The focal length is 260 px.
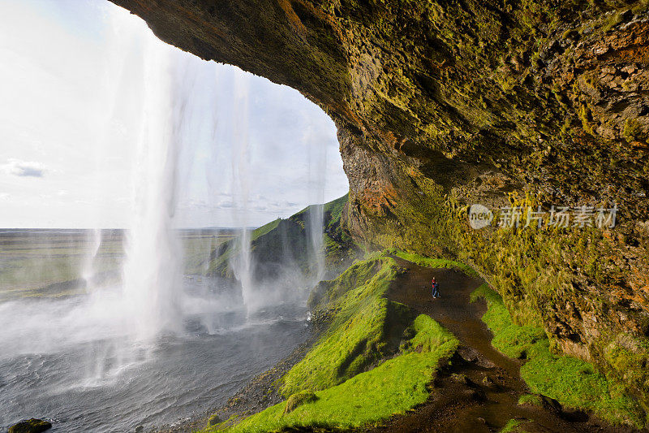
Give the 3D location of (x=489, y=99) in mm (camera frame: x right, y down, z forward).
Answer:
(5919, -4188, 9359)

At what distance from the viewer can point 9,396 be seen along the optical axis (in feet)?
67.2

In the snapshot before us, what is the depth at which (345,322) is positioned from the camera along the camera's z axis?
25609mm

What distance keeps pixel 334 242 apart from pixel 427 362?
50.0 metres

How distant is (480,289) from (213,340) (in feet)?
93.0

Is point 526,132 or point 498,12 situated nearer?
point 498,12

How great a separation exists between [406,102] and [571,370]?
46.3 ft

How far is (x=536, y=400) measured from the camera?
991 centimetres

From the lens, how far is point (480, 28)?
770 cm

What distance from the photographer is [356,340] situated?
19.3m

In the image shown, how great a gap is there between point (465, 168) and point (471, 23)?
31.9ft

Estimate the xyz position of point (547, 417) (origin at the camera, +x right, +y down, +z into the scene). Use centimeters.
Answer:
(768, 691, 901)

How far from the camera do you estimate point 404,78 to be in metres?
10.9

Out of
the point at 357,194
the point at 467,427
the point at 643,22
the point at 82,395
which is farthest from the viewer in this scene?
the point at 357,194

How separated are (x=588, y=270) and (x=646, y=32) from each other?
9.35m

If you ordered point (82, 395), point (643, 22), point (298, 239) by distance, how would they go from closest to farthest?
point (643, 22) < point (82, 395) < point (298, 239)

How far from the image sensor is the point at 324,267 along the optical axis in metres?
58.9

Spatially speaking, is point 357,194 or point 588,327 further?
point 357,194

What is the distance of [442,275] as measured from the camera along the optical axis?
2772cm

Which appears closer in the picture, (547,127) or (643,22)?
(643,22)

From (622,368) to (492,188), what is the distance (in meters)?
9.63

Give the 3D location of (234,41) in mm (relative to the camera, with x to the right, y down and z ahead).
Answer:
(-5349, -10456, 15578)

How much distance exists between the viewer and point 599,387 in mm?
10211
